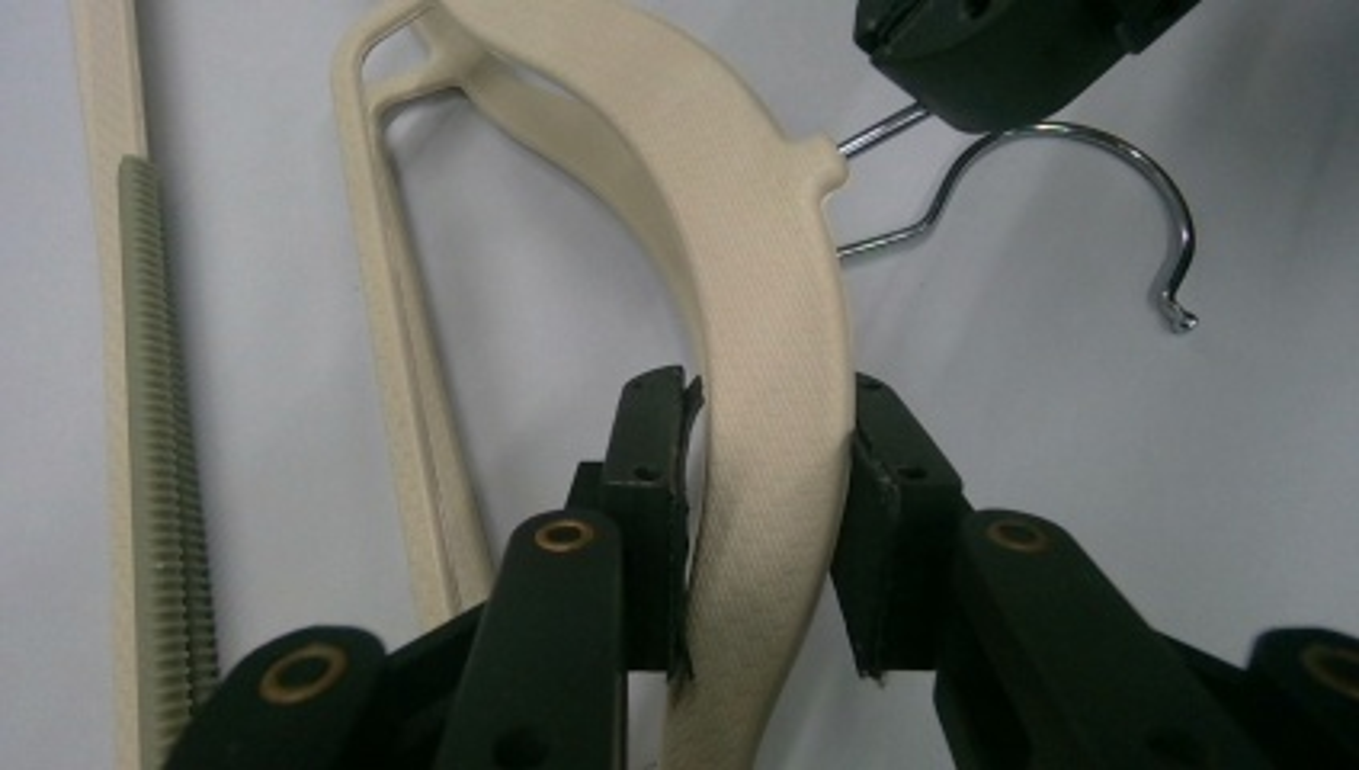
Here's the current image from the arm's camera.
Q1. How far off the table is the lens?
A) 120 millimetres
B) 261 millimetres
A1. A) 120 millimetres

